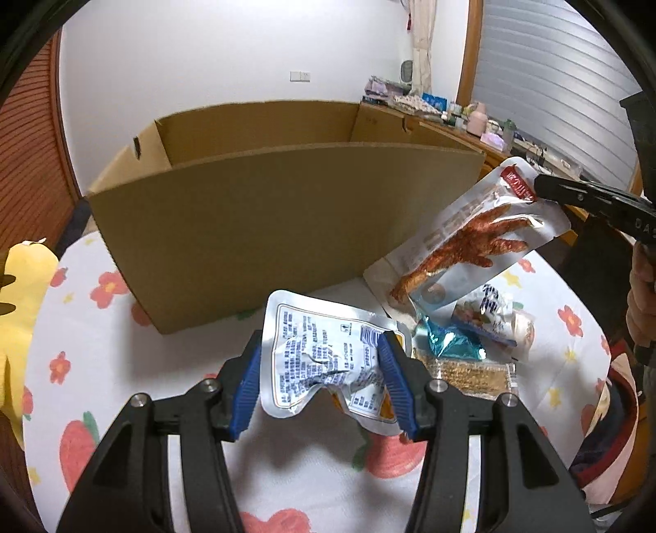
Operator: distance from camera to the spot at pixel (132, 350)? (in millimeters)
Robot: The spot at pixel (132, 350) sits about 144mm away.
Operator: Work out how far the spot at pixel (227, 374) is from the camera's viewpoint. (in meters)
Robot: I'd say 0.08m.
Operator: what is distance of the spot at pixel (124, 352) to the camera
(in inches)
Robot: Maybe 6in.
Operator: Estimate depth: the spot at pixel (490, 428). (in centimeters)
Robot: Roughly 6cm from the viewpoint.
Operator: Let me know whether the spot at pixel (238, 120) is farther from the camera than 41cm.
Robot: nope
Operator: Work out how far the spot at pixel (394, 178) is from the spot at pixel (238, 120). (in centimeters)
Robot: 24cm
